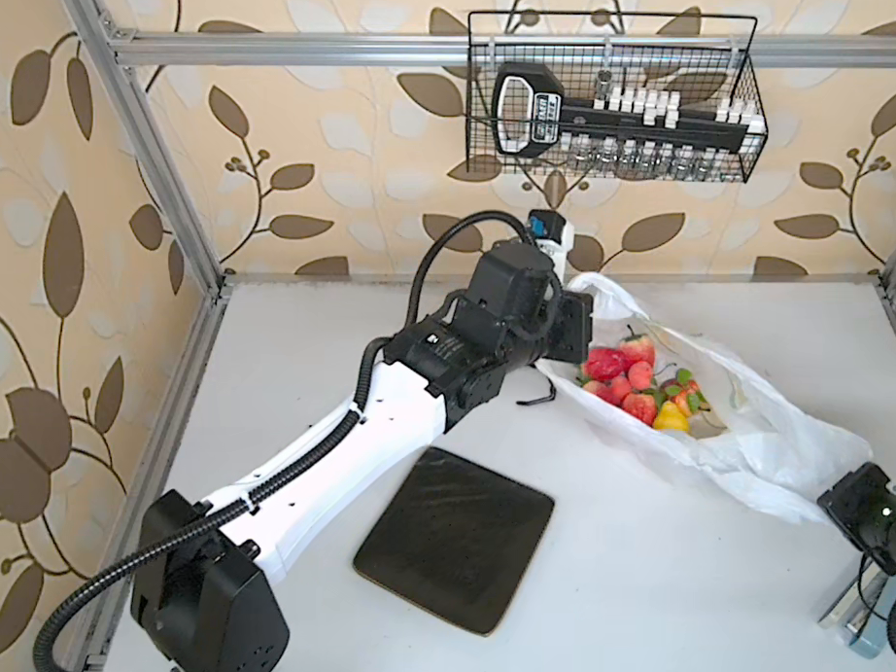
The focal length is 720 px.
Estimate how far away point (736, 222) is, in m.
1.17
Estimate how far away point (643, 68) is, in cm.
95.0
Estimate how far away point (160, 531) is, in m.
0.45
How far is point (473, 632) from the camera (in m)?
0.84
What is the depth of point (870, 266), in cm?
124.4
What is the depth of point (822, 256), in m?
1.23
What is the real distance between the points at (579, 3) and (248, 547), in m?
0.77
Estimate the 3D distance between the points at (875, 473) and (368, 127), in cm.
79.1
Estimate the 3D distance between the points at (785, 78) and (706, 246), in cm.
30.9
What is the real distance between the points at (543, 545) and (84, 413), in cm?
62.1
